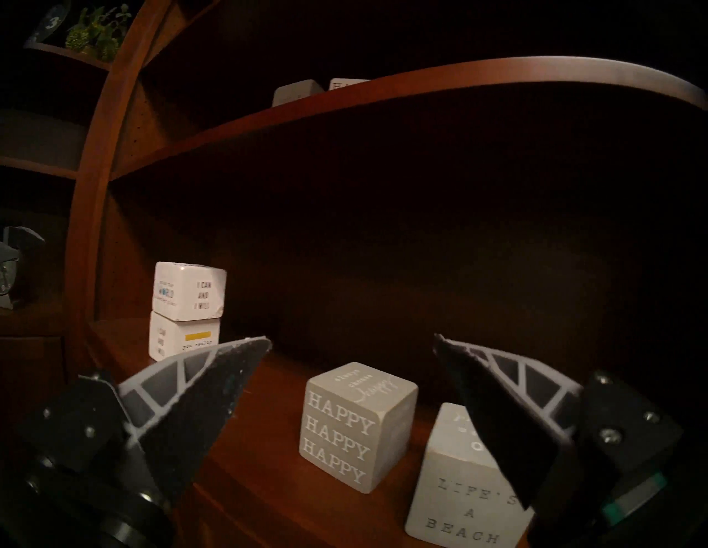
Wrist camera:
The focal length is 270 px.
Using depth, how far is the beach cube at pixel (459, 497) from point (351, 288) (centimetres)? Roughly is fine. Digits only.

37

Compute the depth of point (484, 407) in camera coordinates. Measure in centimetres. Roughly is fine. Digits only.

8

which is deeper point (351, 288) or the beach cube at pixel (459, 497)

point (351, 288)

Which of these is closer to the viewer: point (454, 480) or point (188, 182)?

point (454, 480)

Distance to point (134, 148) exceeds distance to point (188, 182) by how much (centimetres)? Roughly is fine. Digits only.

8

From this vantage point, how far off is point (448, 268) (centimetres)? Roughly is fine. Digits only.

40

